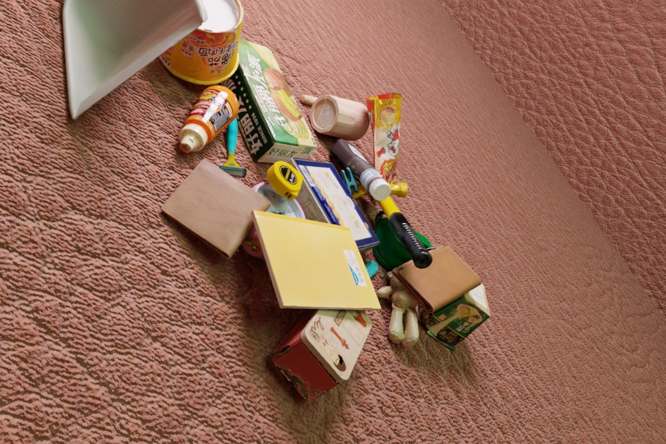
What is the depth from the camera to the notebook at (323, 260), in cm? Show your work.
Edge pixels: (251, 213), (380, 308)
Real span across the line of sight ≈ 22.6 cm
Apparent span = √((380 - 251)² + (308 - 213)²) = 160 px
Focal length ≈ 610 px
Depth = focal length · real span / apparent span = 610 · 22.6 / 160 = 86.2 cm
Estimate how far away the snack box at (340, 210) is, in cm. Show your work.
Edge pixels: (302, 159), (361, 251)
Real span across the line of sight ≈ 18.8 cm
Apparent span = √((361 - 302)² + (251 - 159)²) = 109 px
Depth = focal length · real span / apparent span = 610 · 18.8 / 109 = 105.2 cm
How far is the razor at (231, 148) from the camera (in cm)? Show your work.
Edge pixels: (232, 120), (243, 177)
Real span across the line of sight ≈ 9.4 cm
Apparent span = √((243 - 232)² + (177 - 120)²) = 58 px
Depth = focal length · real span / apparent span = 610 · 9.4 / 58 = 98.9 cm
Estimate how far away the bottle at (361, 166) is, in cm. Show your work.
Edge pixels: (335, 141), (387, 197)
Real span across the line of sight ≈ 14.6 cm
Apparent span = √((387 - 335)² + (197 - 141)²) = 76 px
Depth = focal length · real span / apparent span = 610 · 14.6 / 76 = 117.2 cm
